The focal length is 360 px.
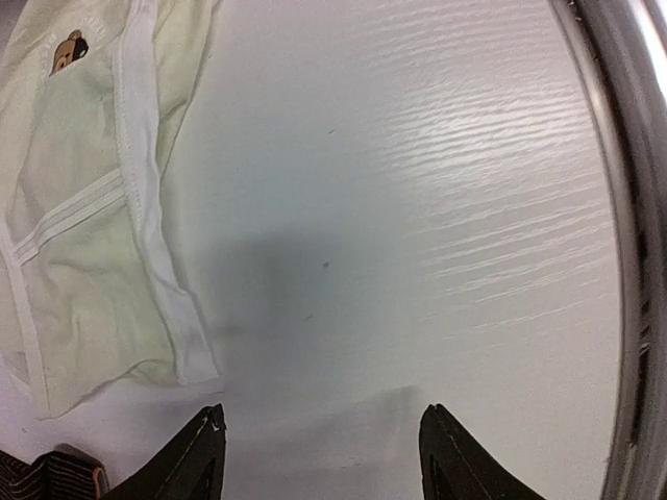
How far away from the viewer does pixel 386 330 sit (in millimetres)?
113

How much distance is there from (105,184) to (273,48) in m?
0.09

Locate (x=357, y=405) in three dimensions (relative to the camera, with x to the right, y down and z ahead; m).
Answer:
(0.012, 0.058, 0.117)

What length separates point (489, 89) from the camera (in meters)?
0.10

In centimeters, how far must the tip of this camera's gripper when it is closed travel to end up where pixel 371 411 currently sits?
3.0

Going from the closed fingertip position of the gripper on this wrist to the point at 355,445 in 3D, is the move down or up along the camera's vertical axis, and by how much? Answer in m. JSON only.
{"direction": "down", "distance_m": 0.023}

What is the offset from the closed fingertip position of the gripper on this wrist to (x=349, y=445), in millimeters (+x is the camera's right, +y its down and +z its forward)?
(10, 23, 26)

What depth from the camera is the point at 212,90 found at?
0.11m

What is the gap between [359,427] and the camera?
11.8 centimetres

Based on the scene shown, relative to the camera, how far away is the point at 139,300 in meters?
0.13

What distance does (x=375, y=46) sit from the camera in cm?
10.5

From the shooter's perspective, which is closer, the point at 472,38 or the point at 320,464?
the point at 472,38

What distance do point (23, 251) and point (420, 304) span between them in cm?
18.8

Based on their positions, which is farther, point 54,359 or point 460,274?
point 54,359

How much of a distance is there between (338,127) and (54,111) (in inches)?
5.34

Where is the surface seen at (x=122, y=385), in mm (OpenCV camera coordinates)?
(-90, 64, 133)

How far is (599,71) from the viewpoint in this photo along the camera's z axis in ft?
0.30

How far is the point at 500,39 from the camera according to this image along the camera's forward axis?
9.8cm

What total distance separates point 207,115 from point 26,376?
0.18 metres

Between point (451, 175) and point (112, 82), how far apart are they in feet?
0.45

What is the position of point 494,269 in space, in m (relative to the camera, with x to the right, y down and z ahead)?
(0.055, 0.008, 0.106)

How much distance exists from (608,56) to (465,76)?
6.2cm

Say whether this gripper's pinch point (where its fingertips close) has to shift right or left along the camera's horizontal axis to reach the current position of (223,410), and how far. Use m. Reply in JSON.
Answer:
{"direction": "left", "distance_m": 0.039}

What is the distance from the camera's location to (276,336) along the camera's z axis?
4.68 inches
